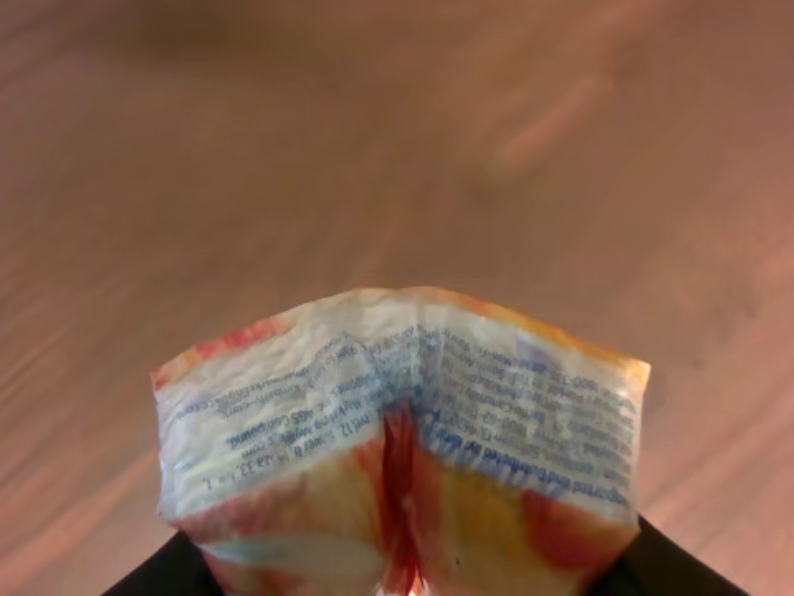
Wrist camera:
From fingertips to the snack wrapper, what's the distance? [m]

0.030

